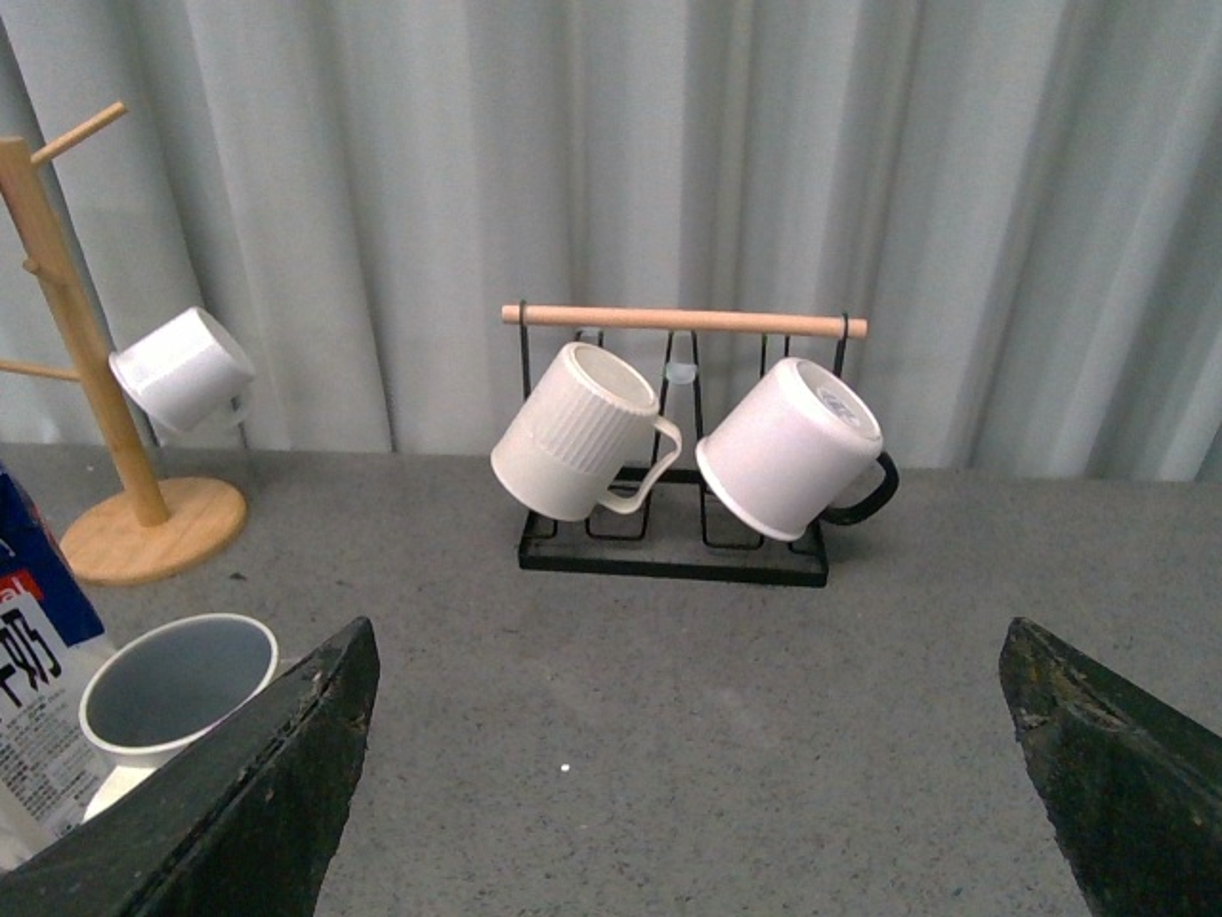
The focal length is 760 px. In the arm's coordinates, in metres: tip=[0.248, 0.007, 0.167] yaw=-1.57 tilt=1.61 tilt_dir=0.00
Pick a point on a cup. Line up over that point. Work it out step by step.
Cup: at (592, 409)
Where the gripper would land: below the picture
Error right in the picture ≈ -0.024 m
Error up in the picture ≈ 0.355 m
Picture right, in the arm's axes = (cos(yaw), sin(yaw)) = (cos(-1.57), sin(-1.57)) = (0.001, -1.000)
Picture up, in the arm's axes = (-sin(yaw), cos(yaw)) = (1.000, 0.001)
Move = error right * picture right + error up * picture up = -0.024 * (0.001, -1.000) + 0.355 * (1.000, 0.001) = (0.355, 0.024) m
Target = tip + move = (0.248, 0.007) + (0.355, 0.024) = (0.603, 0.031) m
Distance to move = sqrt(0.355^2 + 0.024^2) = 0.356 m
Already lined up (within 0.02 m)? 0.356 >= 0.02, so no
